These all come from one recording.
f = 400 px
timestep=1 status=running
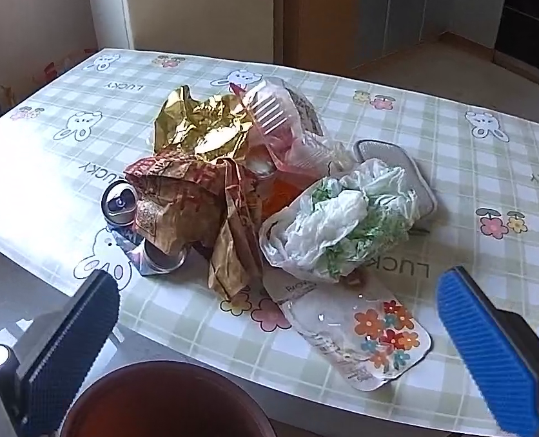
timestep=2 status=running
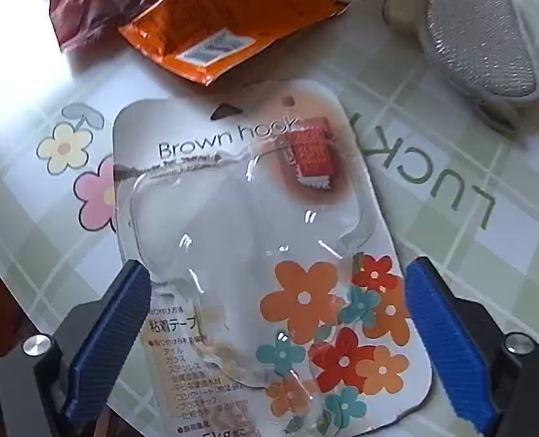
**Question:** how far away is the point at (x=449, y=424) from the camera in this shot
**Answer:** approximately 0.141 meters

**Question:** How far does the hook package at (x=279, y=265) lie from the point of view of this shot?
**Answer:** approximately 0.159 meters

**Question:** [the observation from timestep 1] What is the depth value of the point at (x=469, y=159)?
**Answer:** approximately 0.560 meters

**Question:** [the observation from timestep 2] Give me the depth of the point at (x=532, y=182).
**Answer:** approximately 0.184 meters

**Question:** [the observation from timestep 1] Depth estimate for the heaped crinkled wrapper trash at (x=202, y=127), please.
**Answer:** approximately 0.473 meters

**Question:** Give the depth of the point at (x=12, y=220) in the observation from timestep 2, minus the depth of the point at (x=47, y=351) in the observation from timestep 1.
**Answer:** 0.084 meters

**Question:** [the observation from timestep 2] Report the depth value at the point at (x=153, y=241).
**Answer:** approximately 0.154 meters

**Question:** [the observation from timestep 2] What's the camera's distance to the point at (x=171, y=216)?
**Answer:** approximately 0.159 meters

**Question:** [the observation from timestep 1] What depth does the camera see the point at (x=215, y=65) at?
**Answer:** approximately 0.794 meters

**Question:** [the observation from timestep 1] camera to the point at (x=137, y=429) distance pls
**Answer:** approximately 0.511 meters

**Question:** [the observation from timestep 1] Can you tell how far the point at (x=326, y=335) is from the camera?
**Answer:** approximately 0.367 meters

